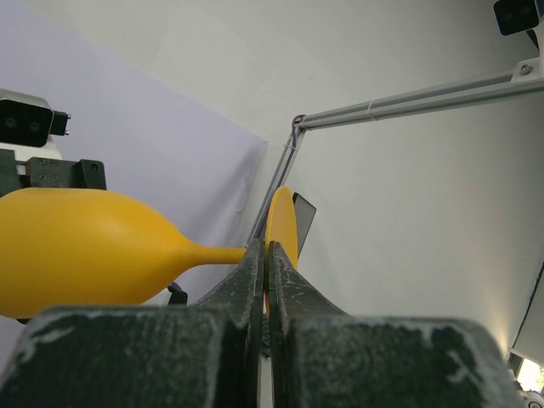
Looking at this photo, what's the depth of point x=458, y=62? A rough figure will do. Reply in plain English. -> The camera is separated from point x=458, y=62 by 1.43 meters.
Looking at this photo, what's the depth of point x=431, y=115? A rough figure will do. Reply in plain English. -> The camera is separated from point x=431, y=115 by 1.35 meters.
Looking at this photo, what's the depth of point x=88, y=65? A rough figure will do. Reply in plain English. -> The camera is separated from point x=88, y=65 by 0.74 meters.
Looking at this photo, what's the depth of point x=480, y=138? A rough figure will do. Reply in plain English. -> The camera is separated from point x=480, y=138 by 1.54 meters.
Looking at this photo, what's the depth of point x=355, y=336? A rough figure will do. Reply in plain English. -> The camera is separated from point x=355, y=336 by 0.03 meters.
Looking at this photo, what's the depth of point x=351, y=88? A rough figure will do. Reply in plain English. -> The camera is separated from point x=351, y=88 by 1.14 meters.
